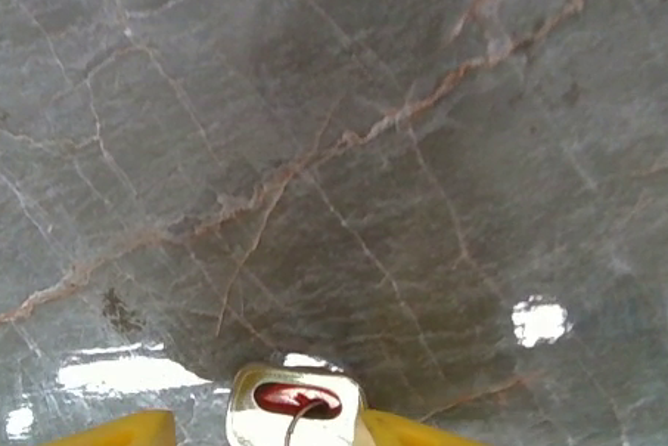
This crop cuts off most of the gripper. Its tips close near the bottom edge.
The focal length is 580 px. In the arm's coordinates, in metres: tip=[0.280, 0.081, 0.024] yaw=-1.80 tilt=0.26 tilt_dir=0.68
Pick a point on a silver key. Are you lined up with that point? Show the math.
Silver key: pixel (322, 442)
Going straight down, the gripper lands at: (272, 417)
Gap right in the image: about 0.009 m
Gap up in the image: about -0.004 m
Image right, in the arm's axes = (cos(yaw), sin(yaw)) = (cos(-1.80), sin(-1.80)) = (-0.227, -0.974)
Image up, in the arm's axes = (-sin(yaw), cos(yaw)) = (0.974, -0.227)
Move = gap right * image right + gap up * image up = 0.009 * (-0.227, -0.974) + (-0.004) * (0.974, -0.227) = (-0.006, -0.008) m
New position = tip + move = (0.280, 0.081) + (-0.006, -0.008) = (0.274, 0.073) m
Distance to move = sqrt((-0.006)^2 + (-0.008)^2) = 0.010 m
Lined up (within 0.02 m)? 0.010 < 0.02, so yes
